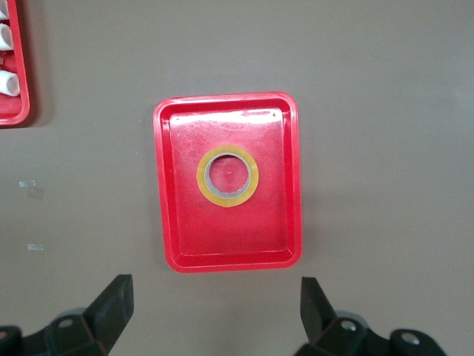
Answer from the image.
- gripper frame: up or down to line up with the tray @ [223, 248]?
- down
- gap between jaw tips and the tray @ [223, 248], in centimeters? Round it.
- ~42 centimeters
